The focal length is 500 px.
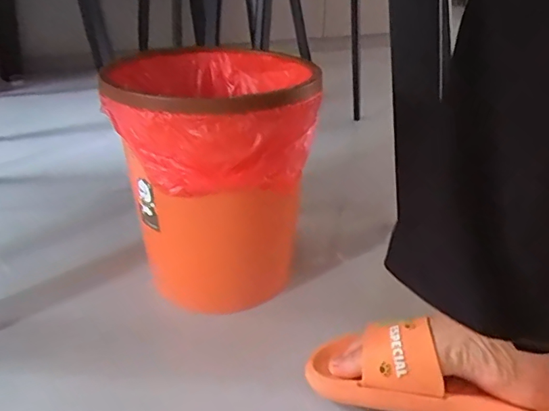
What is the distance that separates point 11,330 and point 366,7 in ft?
2.997

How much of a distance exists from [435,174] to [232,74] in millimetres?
338

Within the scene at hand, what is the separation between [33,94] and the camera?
1.407 m

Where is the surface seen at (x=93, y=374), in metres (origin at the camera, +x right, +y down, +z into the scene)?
(-0.192, 0.180, 0.533)

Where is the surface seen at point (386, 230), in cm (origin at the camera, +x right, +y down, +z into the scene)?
(24.5, 5.6, 109.7)

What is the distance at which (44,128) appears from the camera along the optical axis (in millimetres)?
1180

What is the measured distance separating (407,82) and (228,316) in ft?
1.278

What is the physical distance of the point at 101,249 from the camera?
742mm

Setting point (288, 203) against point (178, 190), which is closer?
point (178, 190)

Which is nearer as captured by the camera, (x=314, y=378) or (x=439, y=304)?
(x=439, y=304)

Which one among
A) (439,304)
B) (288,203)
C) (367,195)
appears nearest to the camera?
(439,304)

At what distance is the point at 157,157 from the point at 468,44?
0.997 ft

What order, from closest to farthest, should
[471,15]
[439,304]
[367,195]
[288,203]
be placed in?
1. [471,15]
2. [439,304]
3. [288,203]
4. [367,195]

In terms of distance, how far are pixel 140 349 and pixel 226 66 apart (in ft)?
1.214

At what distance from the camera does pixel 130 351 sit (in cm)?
56.3

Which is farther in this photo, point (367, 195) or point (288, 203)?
point (367, 195)

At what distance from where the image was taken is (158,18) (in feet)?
3.487

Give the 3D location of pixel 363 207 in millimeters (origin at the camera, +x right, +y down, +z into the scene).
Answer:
(192, 4, 1081)

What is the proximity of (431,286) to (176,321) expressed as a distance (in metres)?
0.315

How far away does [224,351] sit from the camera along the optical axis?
22.75 inches

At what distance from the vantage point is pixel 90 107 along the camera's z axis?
1419 mm

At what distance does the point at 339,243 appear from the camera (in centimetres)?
106.3

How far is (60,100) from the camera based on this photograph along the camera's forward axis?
145.5cm
